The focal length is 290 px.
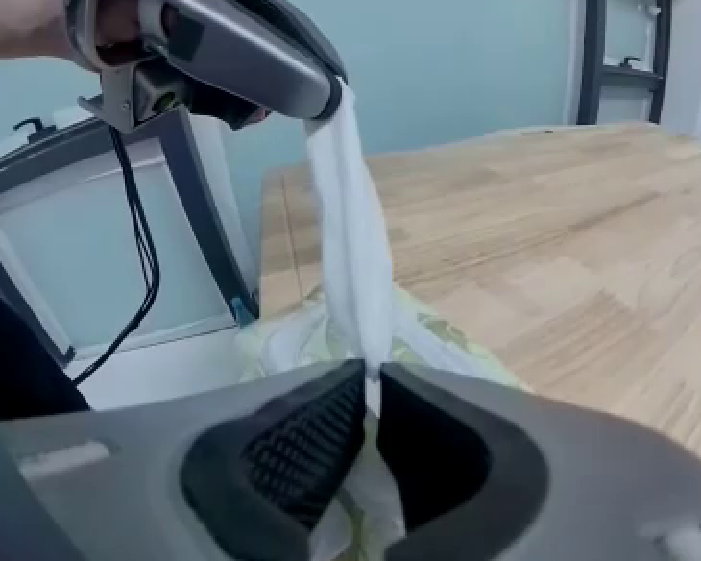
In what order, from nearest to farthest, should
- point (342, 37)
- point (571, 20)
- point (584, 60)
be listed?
point (342, 37), point (571, 20), point (584, 60)

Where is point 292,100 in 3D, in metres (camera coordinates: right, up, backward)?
(-0.026, 0.075, -0.107)

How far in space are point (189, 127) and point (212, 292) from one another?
0.62 m

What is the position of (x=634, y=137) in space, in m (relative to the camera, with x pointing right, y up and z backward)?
(0.835, 0.376, -0.558)

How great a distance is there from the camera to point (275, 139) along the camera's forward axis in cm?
83.5

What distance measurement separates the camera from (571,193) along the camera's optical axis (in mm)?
350

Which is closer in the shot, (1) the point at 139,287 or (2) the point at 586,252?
(2) the point at 586,252

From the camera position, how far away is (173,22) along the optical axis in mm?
84

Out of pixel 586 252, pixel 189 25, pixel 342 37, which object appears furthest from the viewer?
pixel 342 37

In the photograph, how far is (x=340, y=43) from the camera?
70.2 centimetres

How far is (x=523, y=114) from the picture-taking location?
3.313 ft

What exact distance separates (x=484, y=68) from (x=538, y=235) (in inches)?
38.68

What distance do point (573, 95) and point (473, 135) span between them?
650mm

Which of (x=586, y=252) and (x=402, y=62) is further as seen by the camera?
(x=402, y=62)

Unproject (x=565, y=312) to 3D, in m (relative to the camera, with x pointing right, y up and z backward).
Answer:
(0.172, -0.032, -0.204)

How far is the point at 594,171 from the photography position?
1.310 ft

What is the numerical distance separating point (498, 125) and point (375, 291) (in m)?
1.26

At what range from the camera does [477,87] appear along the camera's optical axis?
2.922ft

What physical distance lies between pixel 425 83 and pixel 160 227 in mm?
1045

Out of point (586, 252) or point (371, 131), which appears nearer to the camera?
point (586, 252)

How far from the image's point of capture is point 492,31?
2.491ft

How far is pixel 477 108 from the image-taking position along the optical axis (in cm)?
94.5

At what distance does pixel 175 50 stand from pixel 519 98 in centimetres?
135.0
